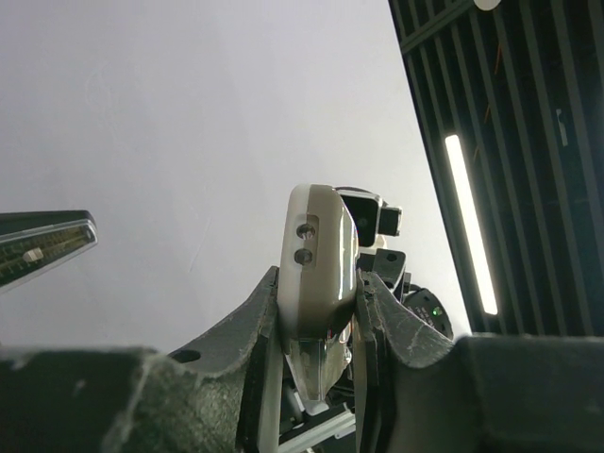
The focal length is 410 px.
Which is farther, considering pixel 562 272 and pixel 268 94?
pixel 562 272

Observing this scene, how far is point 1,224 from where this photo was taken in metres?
0.527

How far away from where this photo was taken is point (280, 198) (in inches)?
34.20

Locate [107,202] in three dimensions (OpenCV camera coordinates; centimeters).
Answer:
(-35.1, -4.4, 76.3)

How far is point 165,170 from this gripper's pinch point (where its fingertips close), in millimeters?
710

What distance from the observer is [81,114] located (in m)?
0.748

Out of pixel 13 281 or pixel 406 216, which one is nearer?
pixel 13 281

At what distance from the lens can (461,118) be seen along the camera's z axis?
8.511 ft

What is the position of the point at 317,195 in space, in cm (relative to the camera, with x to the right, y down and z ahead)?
(0.5, -0.9, 12.1)

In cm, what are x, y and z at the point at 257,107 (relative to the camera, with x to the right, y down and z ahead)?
(-9.0, -24.6, 84.7)

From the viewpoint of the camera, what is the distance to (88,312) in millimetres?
756

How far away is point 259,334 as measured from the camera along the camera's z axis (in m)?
0.088

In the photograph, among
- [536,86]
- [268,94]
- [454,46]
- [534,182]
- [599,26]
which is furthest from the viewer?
[454,46]

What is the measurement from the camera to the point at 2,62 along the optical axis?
0.711 m

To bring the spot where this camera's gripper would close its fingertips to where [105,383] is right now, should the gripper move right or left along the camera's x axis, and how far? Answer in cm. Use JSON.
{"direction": "left", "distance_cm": 2.4}

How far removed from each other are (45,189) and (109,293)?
20.9 cm

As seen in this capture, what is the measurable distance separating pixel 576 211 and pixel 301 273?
248.4cm

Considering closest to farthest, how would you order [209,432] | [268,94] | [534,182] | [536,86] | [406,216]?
[209,432], [268,94], [406,216], [536,86], [534,182]

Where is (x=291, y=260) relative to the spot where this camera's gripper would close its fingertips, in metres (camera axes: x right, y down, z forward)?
(-0.011, -0.009, -0.036)

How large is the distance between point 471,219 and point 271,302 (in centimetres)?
285.2

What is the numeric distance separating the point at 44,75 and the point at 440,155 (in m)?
2.601

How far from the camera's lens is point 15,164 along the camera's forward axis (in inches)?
28.20

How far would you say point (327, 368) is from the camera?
0.127 m

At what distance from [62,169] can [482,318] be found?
287.8 centimetres

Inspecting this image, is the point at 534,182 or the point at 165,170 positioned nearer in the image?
the point at 165,170

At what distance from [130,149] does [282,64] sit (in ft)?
1.150

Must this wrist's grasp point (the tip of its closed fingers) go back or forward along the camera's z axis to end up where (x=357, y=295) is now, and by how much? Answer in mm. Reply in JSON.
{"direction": "back", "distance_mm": 33}
